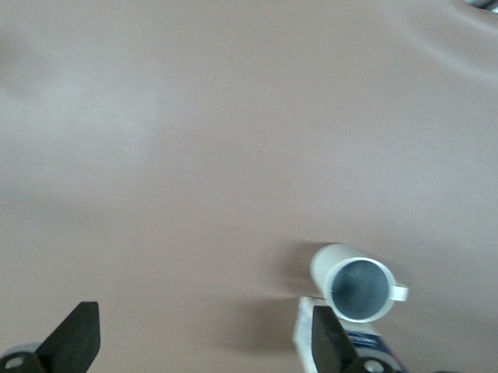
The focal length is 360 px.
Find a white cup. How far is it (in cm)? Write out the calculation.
Position in the image: (363, 296)
Edges: (320, 250), (384, 314)
Apparent span = √((384 − 320)² + (314 − 250)²) = 91 px
Actual span ≈ 11.8 cm
Depth = focal length × actual span / apparent span = 360 × 11.8 / 91 = 46.7 cm
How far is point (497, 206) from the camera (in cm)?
53.2
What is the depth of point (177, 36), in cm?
52.2
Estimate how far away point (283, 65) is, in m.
0.52
